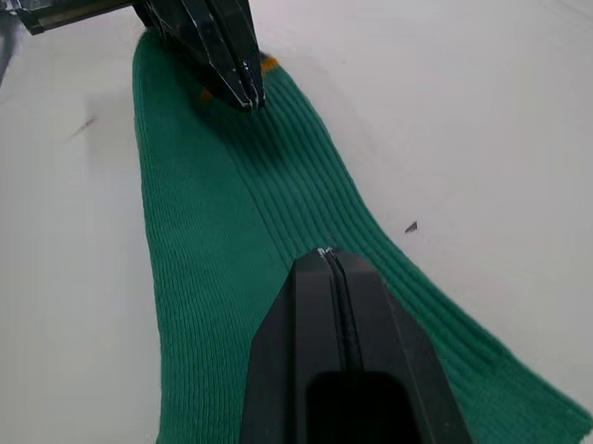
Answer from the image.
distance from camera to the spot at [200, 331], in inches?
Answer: About 3.9 inches from the camera.
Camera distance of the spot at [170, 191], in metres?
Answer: It's 0.137 metres away.
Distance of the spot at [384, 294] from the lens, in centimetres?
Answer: The depth is 6.9 centimetres.
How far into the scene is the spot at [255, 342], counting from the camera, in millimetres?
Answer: It's about 67 millimetres away.
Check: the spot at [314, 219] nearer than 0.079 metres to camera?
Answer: Nope.
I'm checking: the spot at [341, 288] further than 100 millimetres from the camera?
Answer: Nope.
